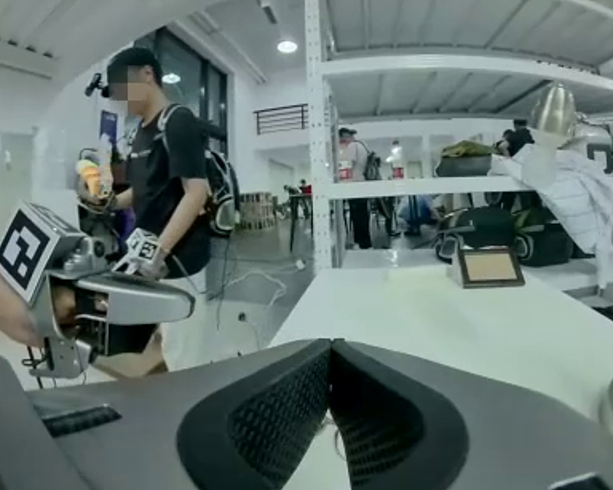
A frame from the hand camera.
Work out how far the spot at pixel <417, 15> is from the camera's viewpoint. 0.729 m from the camera.
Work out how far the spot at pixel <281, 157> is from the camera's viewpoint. 5.439 m from the camera.
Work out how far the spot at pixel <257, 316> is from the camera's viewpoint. 1.695 m from the camera.
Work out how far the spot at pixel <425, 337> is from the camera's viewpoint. 0.348 m from the camera.
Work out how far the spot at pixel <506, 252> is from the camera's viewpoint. 0.486 m from the camera.
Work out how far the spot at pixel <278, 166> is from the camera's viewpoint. 5.509 m from the camera.
